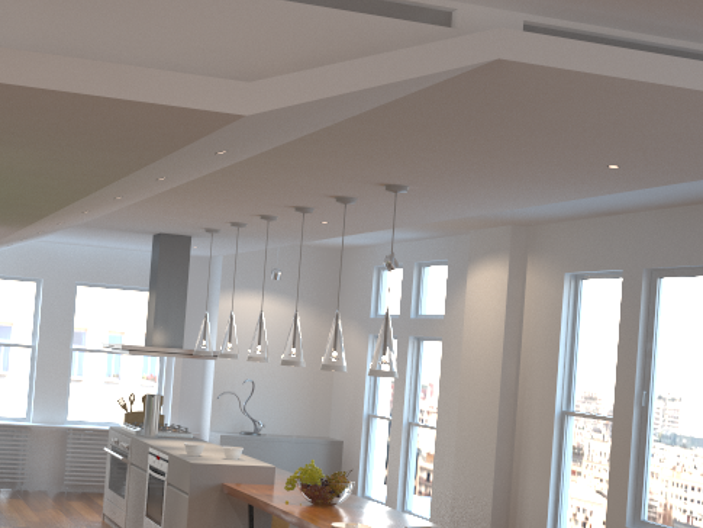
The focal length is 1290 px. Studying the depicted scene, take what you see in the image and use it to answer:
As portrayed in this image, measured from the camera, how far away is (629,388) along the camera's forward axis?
8473mm

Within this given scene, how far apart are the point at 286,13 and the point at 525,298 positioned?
6.49 metres

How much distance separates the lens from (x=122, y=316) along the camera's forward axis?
13.4 metres

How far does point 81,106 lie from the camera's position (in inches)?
137

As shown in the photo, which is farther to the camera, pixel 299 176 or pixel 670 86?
pixel 299 176

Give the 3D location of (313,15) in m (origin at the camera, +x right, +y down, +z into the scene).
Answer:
(-0.11, -0.70, 3.67)

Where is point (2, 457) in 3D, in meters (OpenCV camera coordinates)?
(-3.50, 1.94, 12.66)

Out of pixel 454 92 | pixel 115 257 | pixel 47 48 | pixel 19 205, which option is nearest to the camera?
pixel 47 48

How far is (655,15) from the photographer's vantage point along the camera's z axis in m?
3.85

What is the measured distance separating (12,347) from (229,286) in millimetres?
2304

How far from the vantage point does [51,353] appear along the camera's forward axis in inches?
511

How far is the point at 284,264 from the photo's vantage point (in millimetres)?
13373

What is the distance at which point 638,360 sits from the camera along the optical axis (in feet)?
27.7

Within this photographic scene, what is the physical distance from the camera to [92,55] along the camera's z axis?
3437mm

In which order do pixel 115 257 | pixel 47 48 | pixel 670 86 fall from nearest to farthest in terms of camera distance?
pixel 47 48, pixel 670 86, pixel 115 257

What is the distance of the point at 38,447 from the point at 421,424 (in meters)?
4.07

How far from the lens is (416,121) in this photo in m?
4.81

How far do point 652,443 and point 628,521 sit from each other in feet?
1.77

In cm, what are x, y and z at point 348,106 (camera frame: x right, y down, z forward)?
(-1, -50, 416)

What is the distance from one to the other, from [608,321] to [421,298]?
304 centimetres

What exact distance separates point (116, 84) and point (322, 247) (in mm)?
10068

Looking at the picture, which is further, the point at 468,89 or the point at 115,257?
the point at 115,257

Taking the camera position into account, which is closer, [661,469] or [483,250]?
[661,469]
